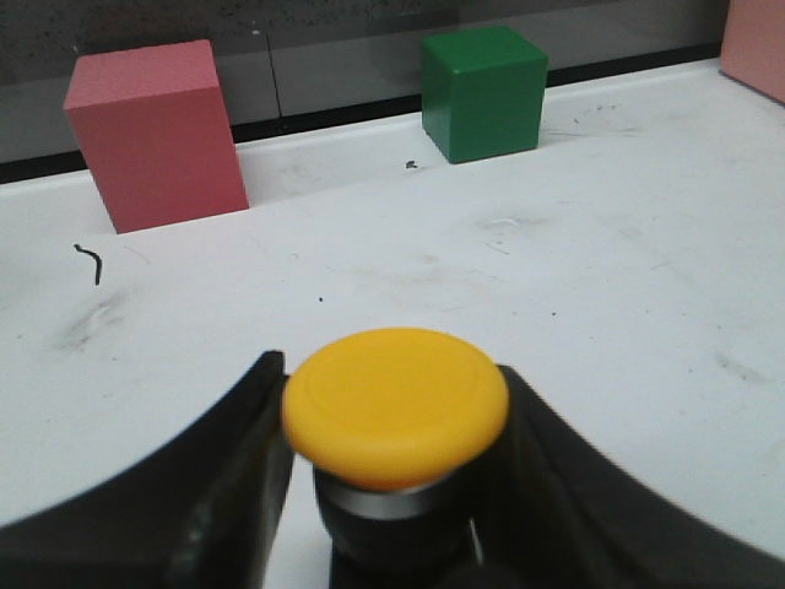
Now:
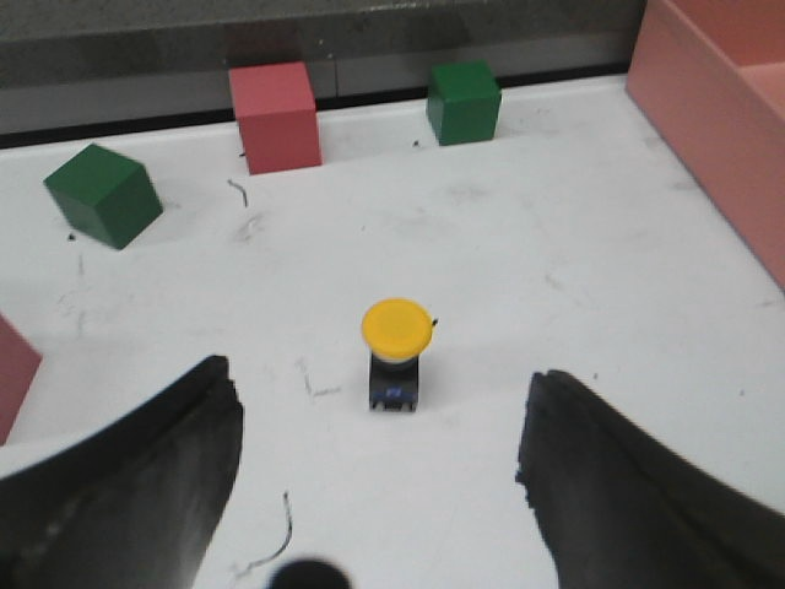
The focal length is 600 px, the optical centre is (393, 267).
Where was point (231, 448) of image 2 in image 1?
on the gripper
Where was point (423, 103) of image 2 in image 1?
[418, 116]
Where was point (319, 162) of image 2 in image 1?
[244, 204]
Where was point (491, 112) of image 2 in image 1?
[532, 94]
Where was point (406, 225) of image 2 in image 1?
[406, 286]
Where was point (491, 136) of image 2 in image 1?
[533, 144]
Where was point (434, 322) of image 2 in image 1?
hidden
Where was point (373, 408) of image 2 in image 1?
out of view
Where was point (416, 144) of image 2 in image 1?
[411, 164]
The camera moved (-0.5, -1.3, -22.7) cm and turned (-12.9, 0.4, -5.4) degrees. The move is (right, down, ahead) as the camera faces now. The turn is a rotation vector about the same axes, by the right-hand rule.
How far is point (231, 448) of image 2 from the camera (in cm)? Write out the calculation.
Same point in image 1: it moves with the camera, so can't triangulate
Estimated depth ≈ 10.9 cm
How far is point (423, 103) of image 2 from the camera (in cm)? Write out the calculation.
Same point in image 1: (418, 116)
Lens distortion: small
With the camera's turn undone = (418, 116) rotated by (12.9, -0.4, 5.4) degrees = (438, -36)
Parallax in y = -36 − 103 = -139 px
Pixels from centre = -36 − 267 = -303 px
Depth = (focal length × move down − pixels from centre × move ahead) ÷ parallax = (600 × (-1.3) − (-303) × (-22.7)) ÷ (-139) = (-780 − 6878.1) ÷ (-139) = -7658.1 ÷ (-139) = 55.1 cm
